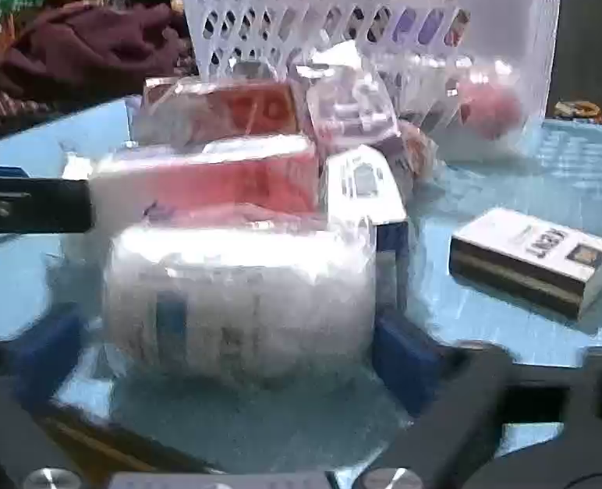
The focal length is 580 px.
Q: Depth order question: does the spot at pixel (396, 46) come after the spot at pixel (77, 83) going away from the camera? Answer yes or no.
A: no
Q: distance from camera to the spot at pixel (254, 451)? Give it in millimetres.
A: Close to 142 mm.
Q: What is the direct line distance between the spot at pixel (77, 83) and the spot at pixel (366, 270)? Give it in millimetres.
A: The distance is about 1050 mm.
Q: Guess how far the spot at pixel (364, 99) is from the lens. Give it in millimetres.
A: Estimated at 254 mm.
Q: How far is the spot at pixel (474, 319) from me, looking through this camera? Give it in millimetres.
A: Roughly 190 mm from the viewpoint.
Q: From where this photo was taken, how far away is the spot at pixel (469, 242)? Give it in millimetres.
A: Approximately 205 mm.
